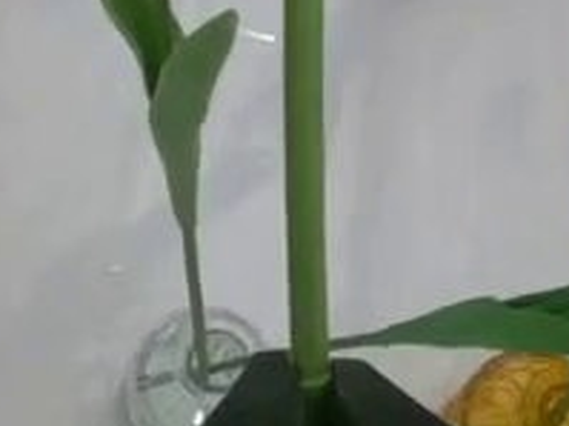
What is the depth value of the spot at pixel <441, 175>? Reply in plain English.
53.0 cm or so.
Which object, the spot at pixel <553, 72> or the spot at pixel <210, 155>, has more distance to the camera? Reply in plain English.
The spot at pixel <553, 72> is deeper.
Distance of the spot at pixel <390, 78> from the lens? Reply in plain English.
Roughly 55.0 cm from the viewpoint.
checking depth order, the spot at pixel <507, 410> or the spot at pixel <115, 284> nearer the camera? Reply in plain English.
The closer one is the spot at pixel <507, 410>.
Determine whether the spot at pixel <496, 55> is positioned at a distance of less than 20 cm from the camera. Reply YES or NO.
NO
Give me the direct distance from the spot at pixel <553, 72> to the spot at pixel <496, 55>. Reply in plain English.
They're about 3.8 cm apart.
